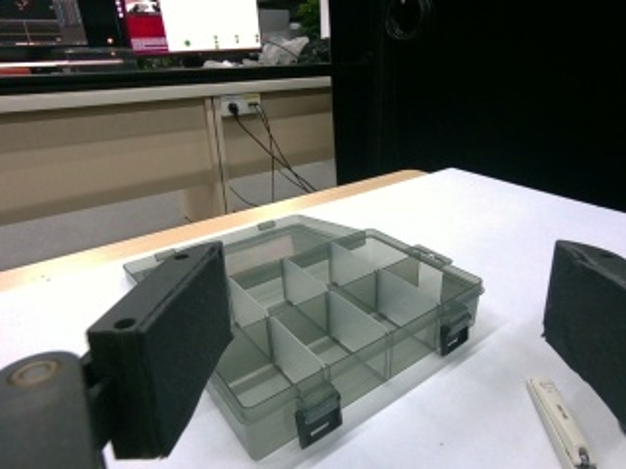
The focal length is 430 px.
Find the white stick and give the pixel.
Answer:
[558,419]

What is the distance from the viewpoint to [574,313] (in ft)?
0.283

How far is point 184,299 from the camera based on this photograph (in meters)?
0.065

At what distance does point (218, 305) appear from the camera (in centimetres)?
7.9

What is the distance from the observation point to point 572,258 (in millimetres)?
87

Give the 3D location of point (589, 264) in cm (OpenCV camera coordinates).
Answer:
(5.7, 0.6, 8.1)

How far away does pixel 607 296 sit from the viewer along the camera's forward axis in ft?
0.248

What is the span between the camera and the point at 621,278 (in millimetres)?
74

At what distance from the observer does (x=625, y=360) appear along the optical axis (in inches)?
2.82

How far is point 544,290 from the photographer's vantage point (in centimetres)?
36.6

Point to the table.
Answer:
[527,225]

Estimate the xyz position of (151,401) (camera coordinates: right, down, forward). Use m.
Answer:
(-0.021, 0.022, 0.058)
